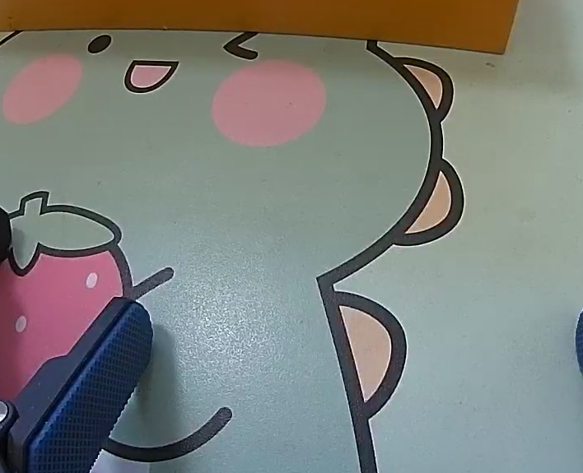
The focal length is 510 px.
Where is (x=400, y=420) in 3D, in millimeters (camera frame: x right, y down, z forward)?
(23, 41, 105)

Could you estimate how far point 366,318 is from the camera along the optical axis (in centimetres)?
11.7

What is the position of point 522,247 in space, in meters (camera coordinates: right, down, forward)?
(0.058, 0.004, 0.119)

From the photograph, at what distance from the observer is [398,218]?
12.7 cm

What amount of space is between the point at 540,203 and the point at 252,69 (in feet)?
0.322

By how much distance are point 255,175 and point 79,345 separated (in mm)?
68

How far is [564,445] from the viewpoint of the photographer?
0.314ft

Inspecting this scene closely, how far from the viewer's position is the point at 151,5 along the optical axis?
16.1 centimetres

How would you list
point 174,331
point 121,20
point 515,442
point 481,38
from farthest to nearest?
point 121,20, point 481,38, point 174,331, point 515,442

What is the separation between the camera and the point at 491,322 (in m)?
0.112

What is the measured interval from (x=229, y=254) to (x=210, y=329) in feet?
0.066

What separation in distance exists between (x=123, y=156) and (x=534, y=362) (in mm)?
127

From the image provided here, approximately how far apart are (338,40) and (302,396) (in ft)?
0.369

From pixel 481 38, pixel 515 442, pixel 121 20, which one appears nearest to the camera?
pixel 515 442

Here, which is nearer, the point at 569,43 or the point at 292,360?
the point at 292,360

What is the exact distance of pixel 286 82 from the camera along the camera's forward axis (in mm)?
153

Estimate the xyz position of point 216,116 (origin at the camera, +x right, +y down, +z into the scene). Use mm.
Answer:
(-23, -36, 150)

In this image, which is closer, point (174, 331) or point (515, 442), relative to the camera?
point (515, 442)

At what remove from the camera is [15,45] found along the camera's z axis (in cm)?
18.5

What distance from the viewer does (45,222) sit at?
0.141 m

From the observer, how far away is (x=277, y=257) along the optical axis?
12.7cm

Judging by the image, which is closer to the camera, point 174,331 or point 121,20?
point 174,331

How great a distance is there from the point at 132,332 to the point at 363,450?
0.184ft
